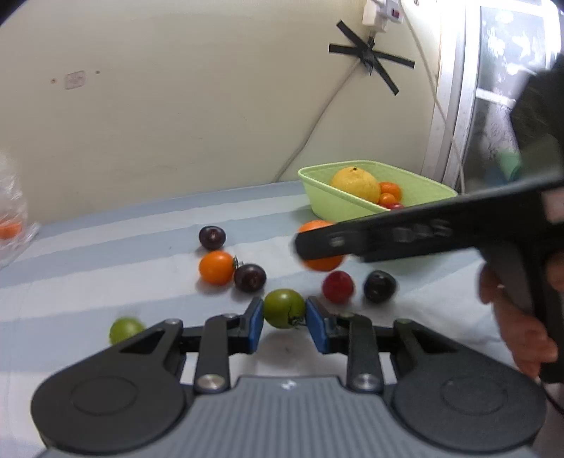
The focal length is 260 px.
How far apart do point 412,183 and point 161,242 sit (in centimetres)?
34.8

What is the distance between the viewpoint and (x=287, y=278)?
22.6 centimetres

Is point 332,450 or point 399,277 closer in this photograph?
point 332,450

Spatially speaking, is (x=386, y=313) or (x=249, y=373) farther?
(x=386, y=313)

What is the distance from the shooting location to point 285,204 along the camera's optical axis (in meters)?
0.363

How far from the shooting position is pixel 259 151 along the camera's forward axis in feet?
1.381

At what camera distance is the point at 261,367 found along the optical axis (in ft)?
0.496

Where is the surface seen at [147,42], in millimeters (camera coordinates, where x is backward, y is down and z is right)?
(-247, -278, -197)

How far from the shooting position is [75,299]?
0.578 ft

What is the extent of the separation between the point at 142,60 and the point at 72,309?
0.327m

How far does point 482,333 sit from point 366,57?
47.5 cm

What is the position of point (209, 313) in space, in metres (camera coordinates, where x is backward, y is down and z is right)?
(-0.186, 0.054, -0.059)

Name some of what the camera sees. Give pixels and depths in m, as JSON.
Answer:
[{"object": "dull green tomato", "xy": [283, 306], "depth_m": 0.138}, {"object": "lime-green fruit", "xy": [124, 329], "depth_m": 0.136}, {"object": "dark plum", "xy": [250, 277], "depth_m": 0.200}, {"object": "red tomato", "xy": [337, 285], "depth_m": 0.193}, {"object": "small orange tomato", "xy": [216, 266], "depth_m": 0.204}, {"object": "black plum", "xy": [379, 285], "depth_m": 0.194}]

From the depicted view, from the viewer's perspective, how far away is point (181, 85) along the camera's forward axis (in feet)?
1.008

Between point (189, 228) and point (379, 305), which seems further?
point (189, 228)

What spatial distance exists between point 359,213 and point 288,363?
0.542ft

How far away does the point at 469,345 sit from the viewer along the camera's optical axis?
161 mm

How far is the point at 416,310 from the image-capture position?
0.197 m
